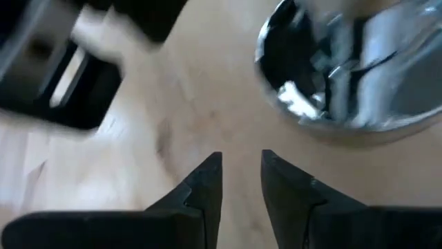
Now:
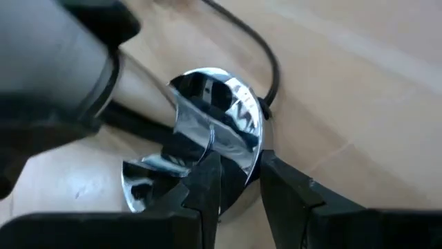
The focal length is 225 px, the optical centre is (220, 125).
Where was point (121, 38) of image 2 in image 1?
moved
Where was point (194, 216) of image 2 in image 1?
on the gripper
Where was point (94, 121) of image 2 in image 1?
moved
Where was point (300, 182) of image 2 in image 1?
on the gripper
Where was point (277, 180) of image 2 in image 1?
on the gripper
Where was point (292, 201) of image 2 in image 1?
on the gripper
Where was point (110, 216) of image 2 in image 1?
on the gripper
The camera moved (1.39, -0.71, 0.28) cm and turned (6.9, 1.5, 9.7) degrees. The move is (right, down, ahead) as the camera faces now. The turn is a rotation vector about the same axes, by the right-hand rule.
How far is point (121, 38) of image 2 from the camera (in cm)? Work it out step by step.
Match in image 1: it moved, so can't triangulate
Depth ≈ 10.0 cm
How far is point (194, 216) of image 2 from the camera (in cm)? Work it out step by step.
Match in image 1: it moves with the camera, so can't triangulate
Depth ≈ 4.9 cm
